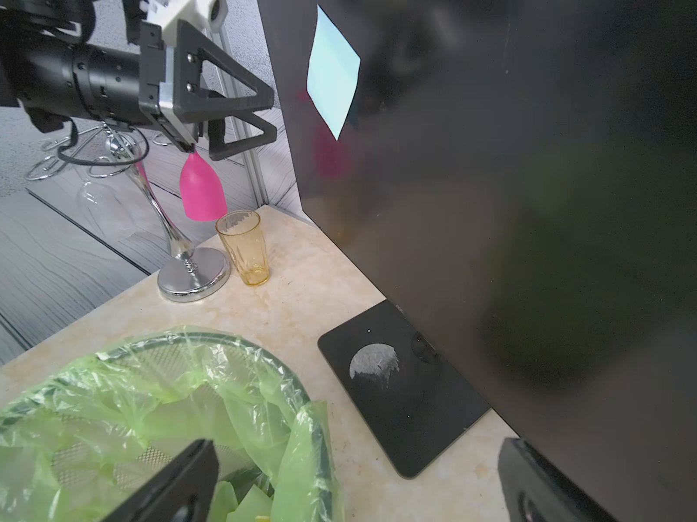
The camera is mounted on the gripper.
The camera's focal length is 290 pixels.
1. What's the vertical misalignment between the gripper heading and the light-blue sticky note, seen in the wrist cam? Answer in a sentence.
Aligning the fingers with the light-blue sticky note, as seen in the wrist camera, takes a vertical move of 5.1 inches up.
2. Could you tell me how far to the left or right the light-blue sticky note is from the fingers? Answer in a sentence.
Taken left-right from the claw, the light-blue sticky note is located 1.0 inches to the left.
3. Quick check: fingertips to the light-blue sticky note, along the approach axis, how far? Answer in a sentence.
In the pointing direction, the distance still to close between the jaws and the light-blue sticky note is 9.2 inches.
